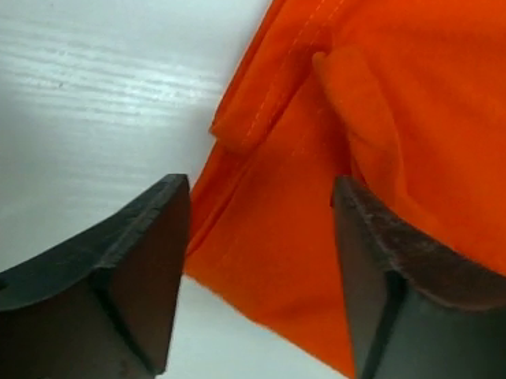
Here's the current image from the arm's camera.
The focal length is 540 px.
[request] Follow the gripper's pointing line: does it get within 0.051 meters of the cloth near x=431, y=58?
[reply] no
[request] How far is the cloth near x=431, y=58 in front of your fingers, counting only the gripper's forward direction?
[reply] approx. 7.2 centimeters
